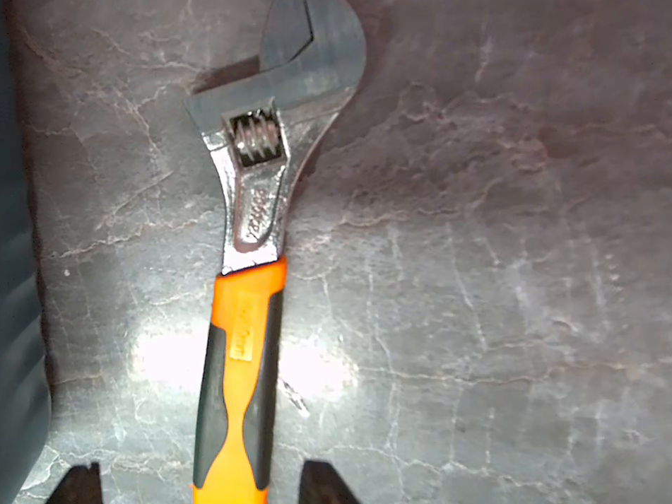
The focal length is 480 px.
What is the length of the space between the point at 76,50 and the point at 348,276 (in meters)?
0.120

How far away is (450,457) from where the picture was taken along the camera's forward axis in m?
0.191

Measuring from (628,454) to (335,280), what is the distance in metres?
0.108

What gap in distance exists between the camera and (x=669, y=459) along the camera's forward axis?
195mm

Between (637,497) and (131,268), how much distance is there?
0.609ft

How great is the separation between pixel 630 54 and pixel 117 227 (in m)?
0.165

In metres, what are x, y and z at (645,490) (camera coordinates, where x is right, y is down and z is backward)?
(0.096, 0.072, -0.197)

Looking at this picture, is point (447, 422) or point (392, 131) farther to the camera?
point (447, 422)

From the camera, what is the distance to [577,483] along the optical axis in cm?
19.6

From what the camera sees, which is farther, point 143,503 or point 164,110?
point 143,503

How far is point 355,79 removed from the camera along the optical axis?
0.144m

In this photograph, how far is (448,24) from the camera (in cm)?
15.6

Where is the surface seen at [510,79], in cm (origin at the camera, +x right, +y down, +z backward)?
(4.9, -4.9, -16.2)

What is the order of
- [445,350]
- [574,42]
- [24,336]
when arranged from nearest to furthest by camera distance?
[24,336]
[574,42]
[445,350]

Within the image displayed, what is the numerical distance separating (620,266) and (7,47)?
208 mm

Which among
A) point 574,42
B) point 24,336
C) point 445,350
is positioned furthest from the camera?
point 445,350

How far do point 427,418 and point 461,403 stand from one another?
1.2 centimetres

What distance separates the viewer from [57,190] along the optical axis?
0.156m

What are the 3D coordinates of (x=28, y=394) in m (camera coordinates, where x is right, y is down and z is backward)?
(-0.105, 0.047, -0.145)

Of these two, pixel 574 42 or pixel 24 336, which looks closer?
pixel 24 336

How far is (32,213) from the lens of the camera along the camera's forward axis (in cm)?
15.7

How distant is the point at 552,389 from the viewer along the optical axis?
0.187 metres

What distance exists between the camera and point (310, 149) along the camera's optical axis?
0.494 ft
